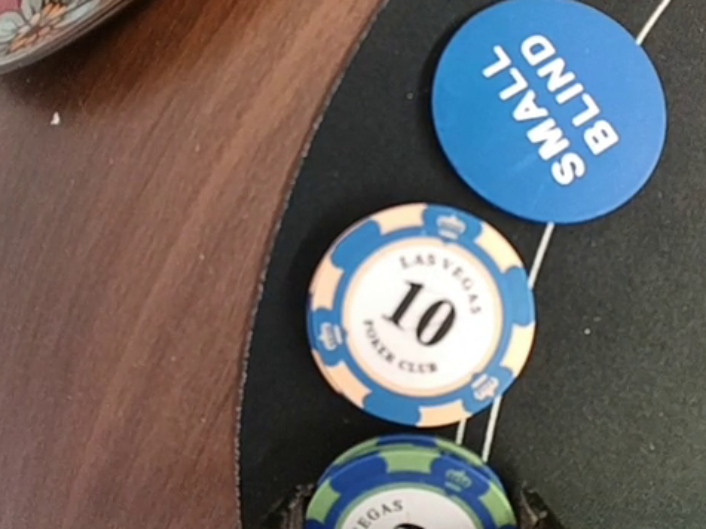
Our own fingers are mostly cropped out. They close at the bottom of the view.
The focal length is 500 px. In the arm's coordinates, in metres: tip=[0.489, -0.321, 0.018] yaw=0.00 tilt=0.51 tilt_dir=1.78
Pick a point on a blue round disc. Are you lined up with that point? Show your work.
Blue round disc: at (550, 118)
Going straight down, the gripper lands at: (409, 515)
Gap right in the image ≈ 0.028 m
Gap up in the image ≈ 0.080 m
Image right, in the arm's axes = (cos(yaw), sin(yaw)) = (cos(0.00), sin(0.00)) = (1.000, 0.000)
Image up, in the arm's axes = (-sin(yaw), cos(yaw)) = (0.000, 1.000)
Move = gap right · image right + gap up · image up = 0.028 · (1.000, 0.000) + 0.080 · (0.000, 1.000) = (0.028, 0.080) m
New position = tip + move = (0.489, -0.321) + (0.028, 0.080) = (0.517, -0.241) m
Length of the move = √(0.028² + 0.080²) = 0.085 m
Lined up (within 0.02 m)? 0.085 ≥ 0.02, so no
